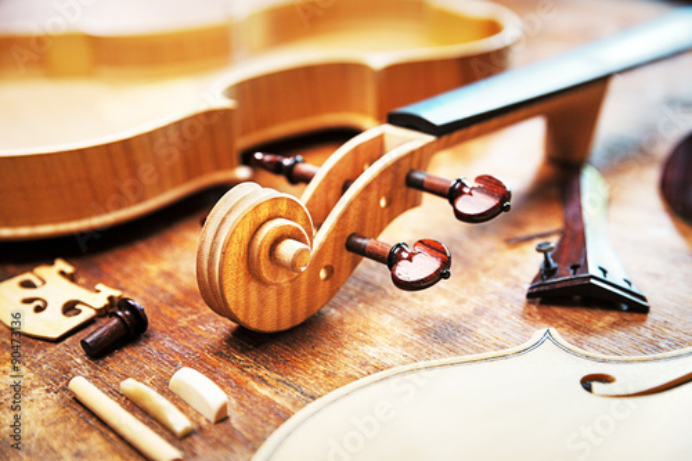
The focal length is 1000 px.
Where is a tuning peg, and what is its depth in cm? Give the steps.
Pixel: (406, 260)
Edges: (346, 244), (450, 273)
Apparent size = √((450 − 346)² + (273 − 244)²) = 108 px
Physical size ≈ 4.0 cm
Distance = focal length × physical size ÷ apparent size = 1000 × 4.0 ÷ 108 = 37.0 cm
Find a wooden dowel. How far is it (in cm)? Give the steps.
Pixel: (123, 421)
Edges: (69, 381), (181, 458)
Apparent size = √((181 − 69)² + (458 − 381)²) = 136 px
Physical size ≈ 4.9 cm
Distance = focal length × physical size ÷ apparent size = 1000 × 4.9 ÷ 136 = 36.0 cm
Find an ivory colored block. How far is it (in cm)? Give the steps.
Pixel: (157, 407)
Edges: (123, 381), (190, 431)
Apparent size = √((190 − 123)² + (431 − 381)²) = 84 px
Physical size ≈ 3.0 cm
Distance = focal length × physical size ÷ apparent size = 1000 × 3.0 ÷ 84 = 35.7 cm
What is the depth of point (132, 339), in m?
0.410
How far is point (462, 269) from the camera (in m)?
0.460
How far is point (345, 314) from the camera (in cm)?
42.4
